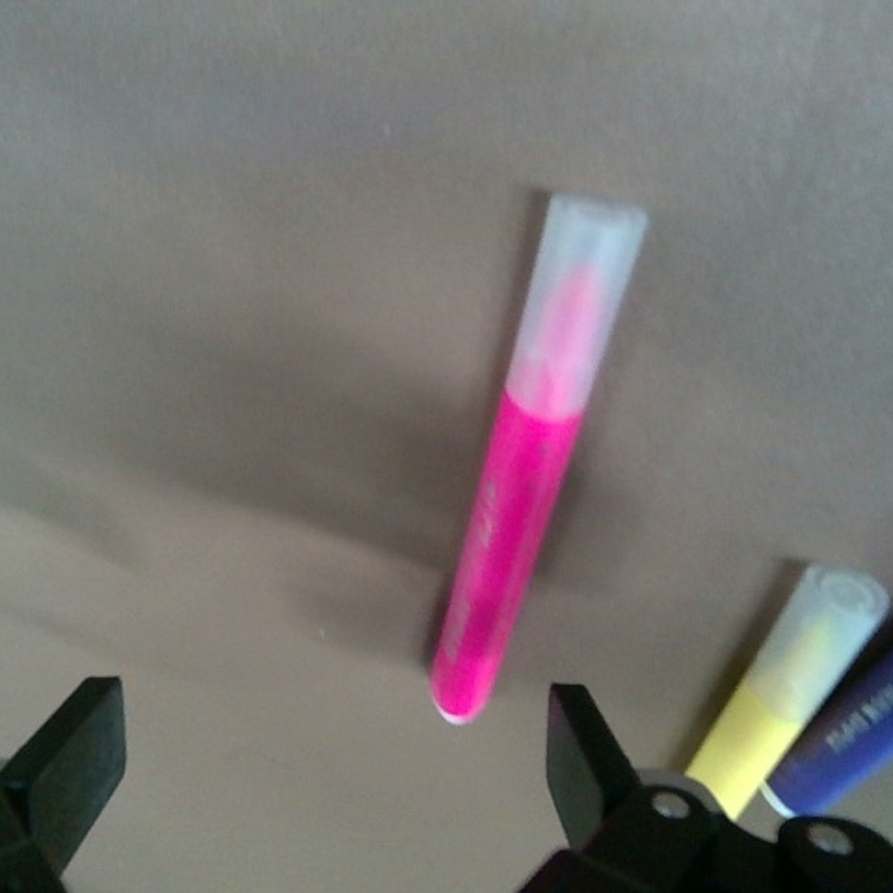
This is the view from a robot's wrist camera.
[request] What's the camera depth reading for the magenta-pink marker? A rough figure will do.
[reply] Around 12 cm.
